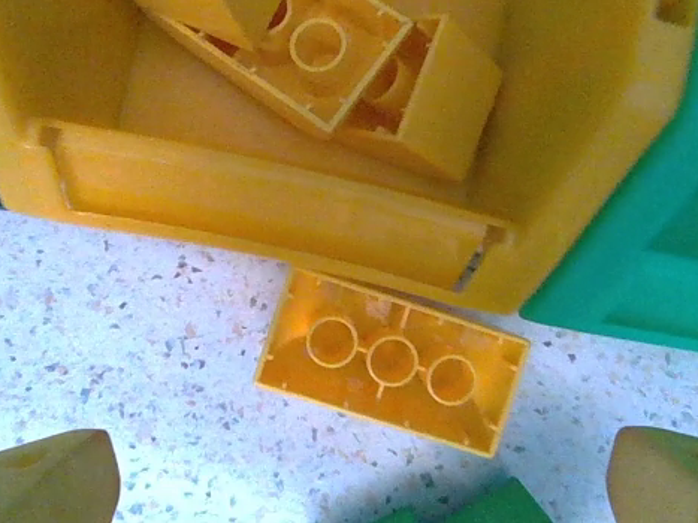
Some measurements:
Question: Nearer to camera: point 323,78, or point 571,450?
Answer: point 323,78

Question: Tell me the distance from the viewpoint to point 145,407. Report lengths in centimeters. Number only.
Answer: 16.7

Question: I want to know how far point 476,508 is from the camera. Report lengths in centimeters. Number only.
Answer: 16.7

